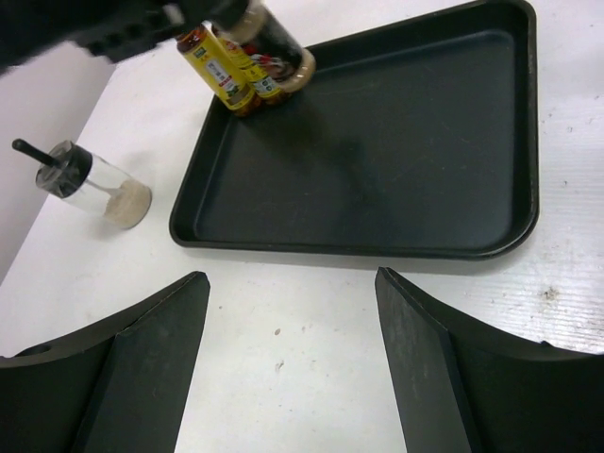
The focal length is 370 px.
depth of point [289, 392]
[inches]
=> approx. 11.4 in
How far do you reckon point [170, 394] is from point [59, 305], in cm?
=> approx. 47.4 cm
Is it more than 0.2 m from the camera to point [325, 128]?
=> yes
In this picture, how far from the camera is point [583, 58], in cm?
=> approx. 28.3 cm
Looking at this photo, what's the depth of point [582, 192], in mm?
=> approx. 247 mm
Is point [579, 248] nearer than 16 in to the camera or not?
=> yes
